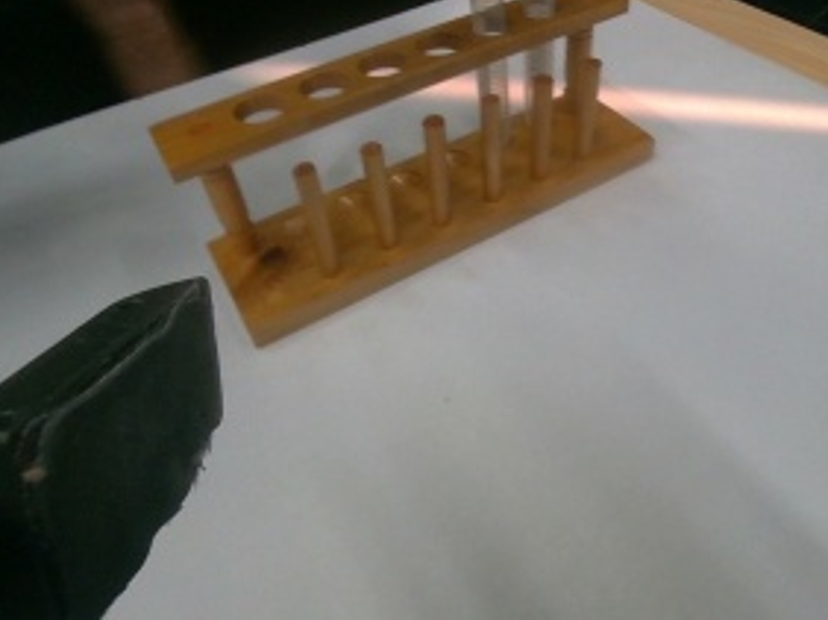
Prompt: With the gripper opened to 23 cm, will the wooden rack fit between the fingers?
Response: Yes

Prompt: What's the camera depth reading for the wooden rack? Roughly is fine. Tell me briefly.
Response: Depth: 31 cm.

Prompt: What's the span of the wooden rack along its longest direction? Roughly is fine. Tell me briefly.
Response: Around 20 cm long.

